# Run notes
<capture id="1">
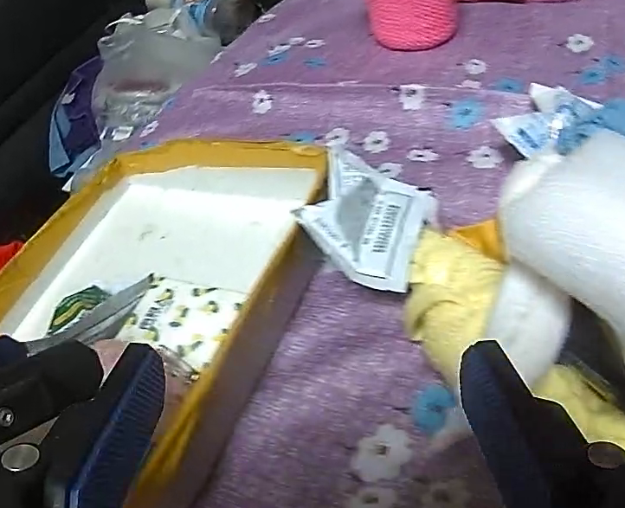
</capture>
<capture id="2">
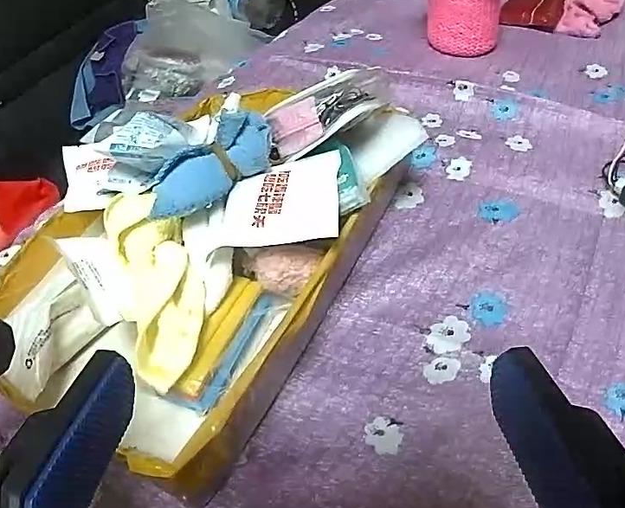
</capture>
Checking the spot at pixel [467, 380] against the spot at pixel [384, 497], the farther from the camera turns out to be the spot at pixel [467, 380].
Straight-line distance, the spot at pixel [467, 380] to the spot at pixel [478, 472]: 52 mm.
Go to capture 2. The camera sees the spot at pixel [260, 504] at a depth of 227 mm.
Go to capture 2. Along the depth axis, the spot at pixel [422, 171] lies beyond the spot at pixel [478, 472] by 158 mm.
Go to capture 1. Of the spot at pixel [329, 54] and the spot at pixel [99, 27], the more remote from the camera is the spot at pixel [99, 27].
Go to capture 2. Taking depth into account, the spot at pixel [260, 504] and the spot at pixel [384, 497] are 56 mm apart.
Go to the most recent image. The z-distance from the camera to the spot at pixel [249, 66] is 521 mm.
